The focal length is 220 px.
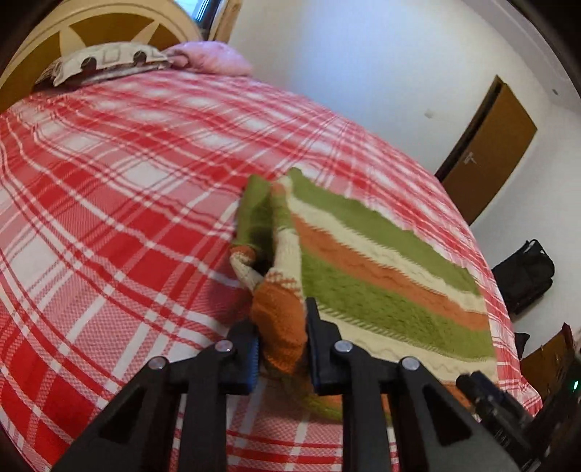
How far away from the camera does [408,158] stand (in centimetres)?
97.5

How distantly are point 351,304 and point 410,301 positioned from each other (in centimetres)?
8.3

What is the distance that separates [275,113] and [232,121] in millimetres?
223

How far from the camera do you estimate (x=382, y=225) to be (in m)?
0.286

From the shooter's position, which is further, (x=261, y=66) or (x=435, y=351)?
(x=261, y=66)

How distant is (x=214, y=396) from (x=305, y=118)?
2.541ft

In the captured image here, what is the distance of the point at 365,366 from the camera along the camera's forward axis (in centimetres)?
6.3

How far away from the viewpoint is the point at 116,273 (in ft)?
0.408

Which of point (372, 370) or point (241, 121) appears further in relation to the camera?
point (241, 121)

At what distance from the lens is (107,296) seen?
11.1 centimetres

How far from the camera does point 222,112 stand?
0.436 meters

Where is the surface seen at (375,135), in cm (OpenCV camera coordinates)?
(53.0, -64.7, 109.8)

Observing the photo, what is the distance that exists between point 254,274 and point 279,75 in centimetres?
226.7

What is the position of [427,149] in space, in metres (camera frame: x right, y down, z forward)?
(1.488, -1.013, 1.783)

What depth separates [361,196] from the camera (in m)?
0.366

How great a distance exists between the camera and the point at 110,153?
0.676 ft

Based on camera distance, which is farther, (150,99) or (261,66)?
(261,66)

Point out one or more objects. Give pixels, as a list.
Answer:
- patterned pillow [108,62]
- pink pillow [214,58]
- brown door [487,153]
- black bag [523,276]
